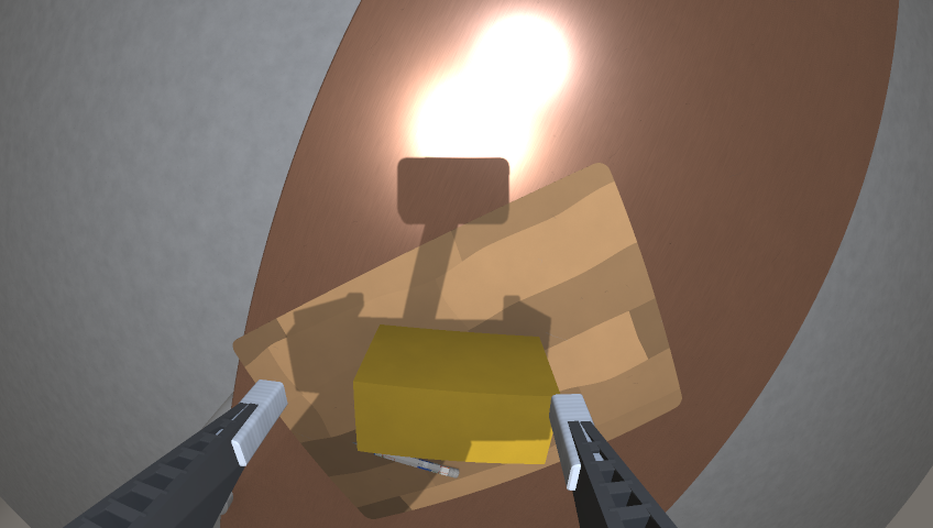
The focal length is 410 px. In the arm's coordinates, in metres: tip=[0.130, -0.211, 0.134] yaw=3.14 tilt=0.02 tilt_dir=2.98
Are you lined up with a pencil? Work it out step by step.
Pencil: at (423, 464)
Going straight down, the gripper lands at: (444, 250)
Error right in the picture ≈ -0.024 m
Error up in the picture ≈ -0.208 m
Picture right, in the arm's axes = (cos(yaw), sin(yaw)) = (cos(3.14), sin(3.14)) = (-1.000, 0.002)
Picture up, in the arm's axes = (-sin(yaw), cos(yaw)) = (-0.002, -1.000)
Move = error right * picture right + error up * picture up = -0.024 * (-1.000, 0.002) + (-0.208) * (-0.002, -1.000) = (0.024, 0.208) m
Goal = tip + move = (0.130, -0.211) + (0.024, 0.208) = (0.154, -0.003) m
Length of the move = sqrt(0.024^2 + 0.208^2) = 0.209 m
Lined up (within 0.02 m)? 0.209 >= 0.02, so no
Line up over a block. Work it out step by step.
Block: at (454, 396)
Going straight down, the gripper lands at: (444, 250)
Error right in the picture ≈ 0.010 m
Error up in the picture ≈ -0.071 m
Picture right, in the arm's axes = (cos(yaw), sin(yaw)) = (cos(3.14), sin(3.14)) = (-1.000, 0.002)
Picture up, in the arm's axes = (-sin(yaw), cos(yaw)) = (-0.002, -1.000)
Move = error right * picture right + error up * picture up = 0.010 * (-1.000, 0.002) + (-0.071) * (-0.002, -1.000) = (-0.010, 0.071) m
Goal = tip + move = (0.130, -0.211) + (-0.010, 0.071) = (0.120, -0.140) m
Length of the move = sqrt((-0.010)^2 + 0.071^2) = 0.072 m
Lined up before the move (within 0.02 m)? 0.072 >= 0.02, so no
